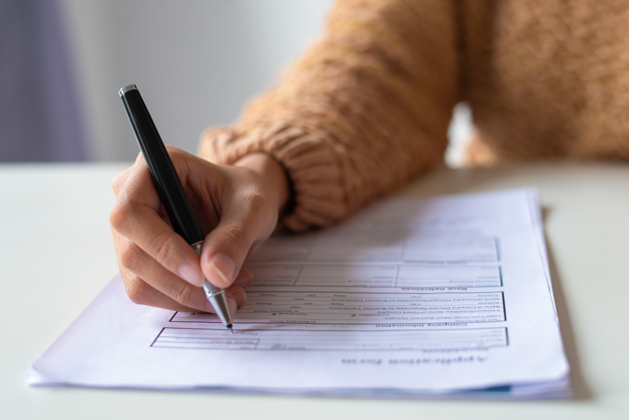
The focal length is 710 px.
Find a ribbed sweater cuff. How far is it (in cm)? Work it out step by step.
Location: (297, 164)
Edge pixels: (209, 129), (346, 203)
Apparent span = sqrt((346 - 209)**2 + (203 - 129)**2) = 156 px
True span ~ 8.7 cm
Distance = focal length * true span / apparent span = 710 * 8.7 / 156 = 39.6 cm
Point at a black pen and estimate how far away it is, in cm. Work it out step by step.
Location: (169, 188)
Edge pixels: (126, 87), (231, 330)
Apparent span = sqrt((231 - 126)**2 + (330 - 87)**2) = 265 px
True span ~ 11.0 cm
Distance = focal length * true span / apparent span = 710 * 11.0 / 265 = 29.5 cm
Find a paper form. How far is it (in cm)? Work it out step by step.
Location: (352, 314)
Edge pixels: (35, 363), (548, 284)
Apparent span = sqrt((548 - 35)**2 + (363 - 284)**2) = 519 px
True span ~ 21.5 cm
Distance = focal length * true span / apparent span = 710 * 21.5 / 519 = 29.4 cm
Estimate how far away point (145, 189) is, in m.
0.294
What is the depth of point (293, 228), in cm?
39.2
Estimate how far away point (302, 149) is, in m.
0.392
